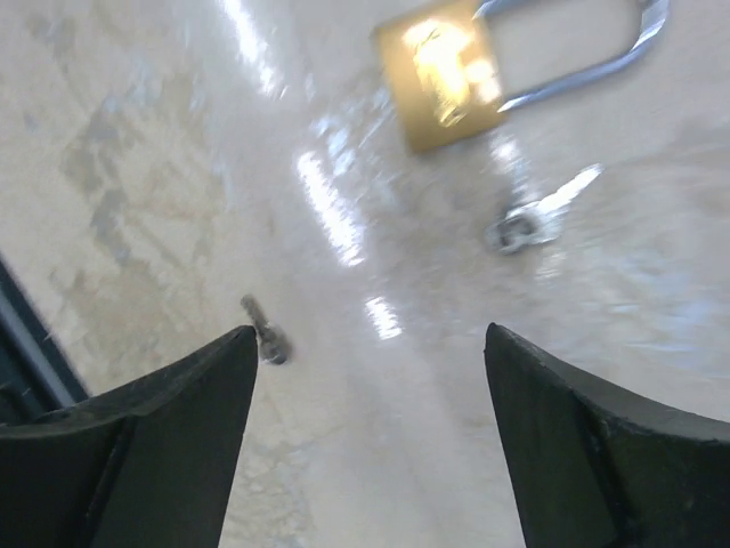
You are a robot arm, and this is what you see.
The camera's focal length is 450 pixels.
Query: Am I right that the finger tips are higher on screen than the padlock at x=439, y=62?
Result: no
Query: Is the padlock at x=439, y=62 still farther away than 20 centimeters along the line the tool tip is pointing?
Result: no
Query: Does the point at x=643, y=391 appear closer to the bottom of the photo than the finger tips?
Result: yes
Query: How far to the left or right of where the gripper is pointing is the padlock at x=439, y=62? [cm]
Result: right: 2.9 centimeters
